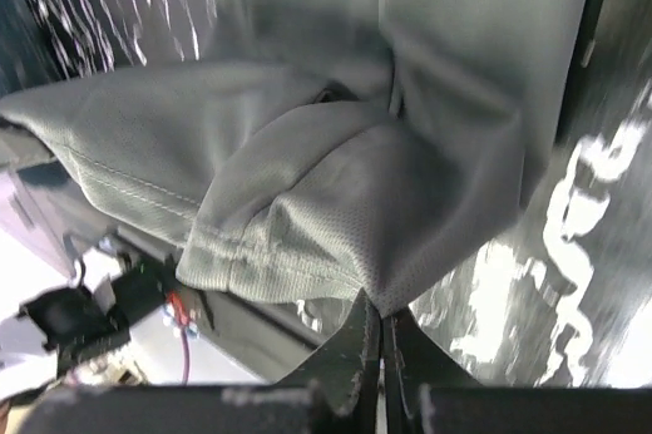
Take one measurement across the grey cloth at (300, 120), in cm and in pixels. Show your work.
True size ~ 22.0 cm
Opposite edges: (15, 120), (556, 120)
Size in the image = 556 - 15 = 541 px
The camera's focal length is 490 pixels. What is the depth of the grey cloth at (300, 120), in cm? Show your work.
Distance = focal length * true size / size in the image = 490 * 22.0 / 541 = 19.9 cm
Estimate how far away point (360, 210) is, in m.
0.138
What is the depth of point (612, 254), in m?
0.214
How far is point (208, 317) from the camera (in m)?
0.582
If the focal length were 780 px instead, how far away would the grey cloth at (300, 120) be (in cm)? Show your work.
Distance = focal length * true size / size in the image = 780 * 22.0 / 541 = 31.7 cm
